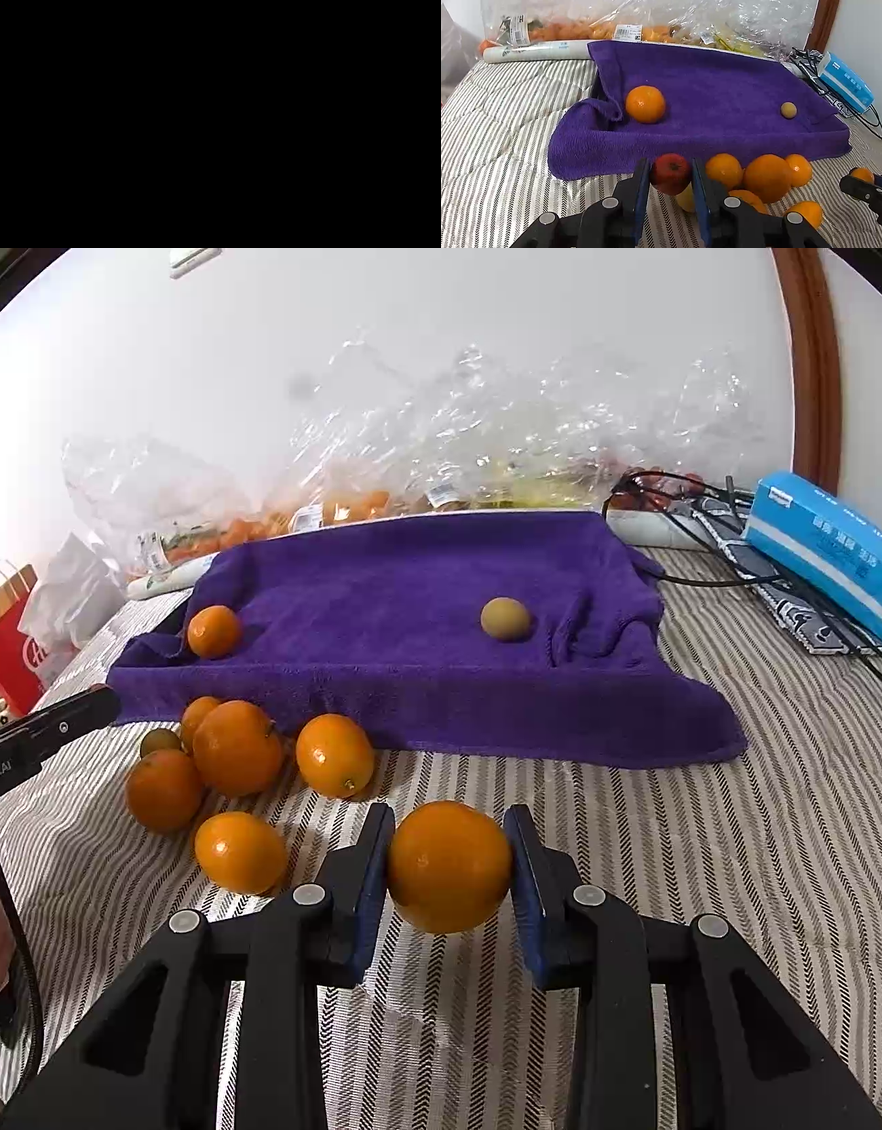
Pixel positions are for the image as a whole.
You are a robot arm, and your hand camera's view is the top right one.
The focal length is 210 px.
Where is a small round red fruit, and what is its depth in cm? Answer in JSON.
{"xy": [671, 173], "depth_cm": 10.8}
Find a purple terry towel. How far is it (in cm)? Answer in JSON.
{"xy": [708, 91], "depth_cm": 29.3}
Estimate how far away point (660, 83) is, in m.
0.288
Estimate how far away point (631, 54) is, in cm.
30.6
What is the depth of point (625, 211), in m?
0.075
